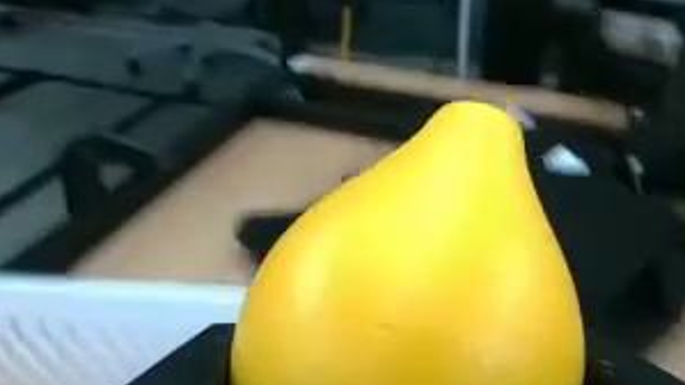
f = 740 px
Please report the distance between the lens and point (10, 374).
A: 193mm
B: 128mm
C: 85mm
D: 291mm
D
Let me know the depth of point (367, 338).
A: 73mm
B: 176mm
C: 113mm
A
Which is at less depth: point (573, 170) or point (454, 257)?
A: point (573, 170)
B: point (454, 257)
B
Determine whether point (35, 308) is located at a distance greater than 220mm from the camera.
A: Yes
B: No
A
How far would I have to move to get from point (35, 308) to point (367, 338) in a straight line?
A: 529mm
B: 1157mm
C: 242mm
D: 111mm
C
